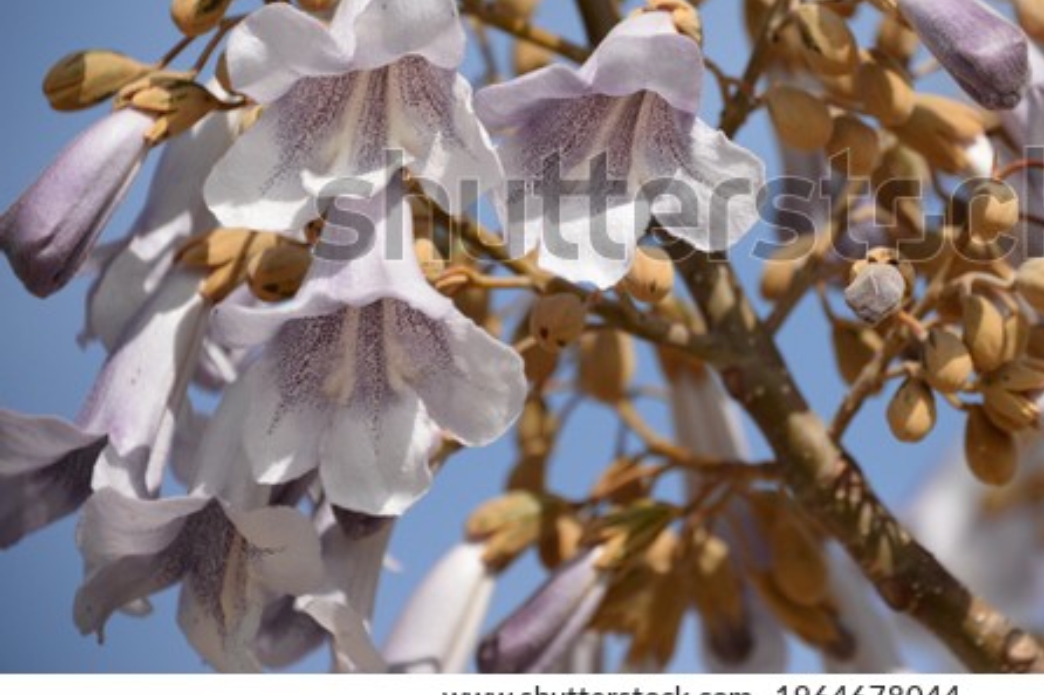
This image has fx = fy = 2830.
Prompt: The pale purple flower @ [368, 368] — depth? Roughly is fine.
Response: Approx. 0.42 meters

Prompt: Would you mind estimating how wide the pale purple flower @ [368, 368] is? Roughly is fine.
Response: Approx. 0.05 meters

